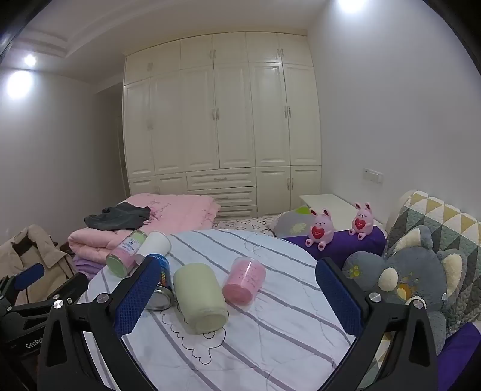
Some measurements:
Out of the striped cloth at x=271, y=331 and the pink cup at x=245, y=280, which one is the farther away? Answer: Probably the pink cup.
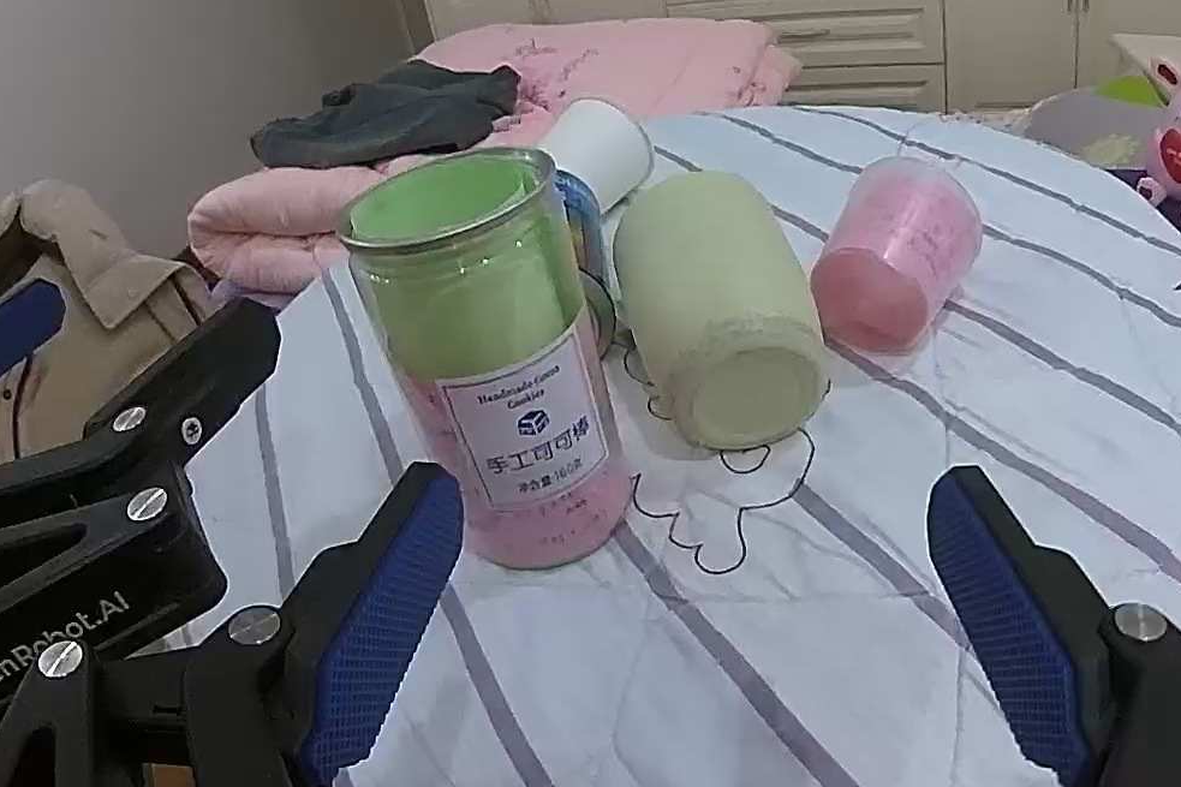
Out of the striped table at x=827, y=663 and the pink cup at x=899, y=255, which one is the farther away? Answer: Probably the pink cup.
